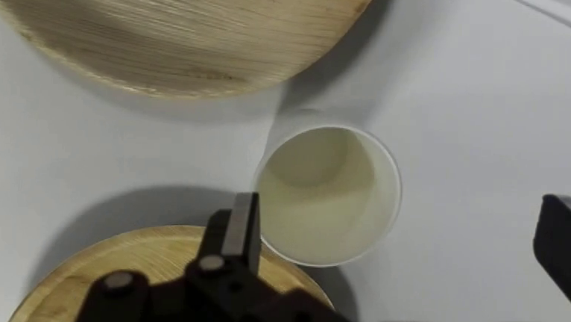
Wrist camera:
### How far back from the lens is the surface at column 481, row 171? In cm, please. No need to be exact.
36 cm

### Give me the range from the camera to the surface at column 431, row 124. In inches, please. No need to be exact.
14 in

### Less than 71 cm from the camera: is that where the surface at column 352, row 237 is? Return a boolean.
True

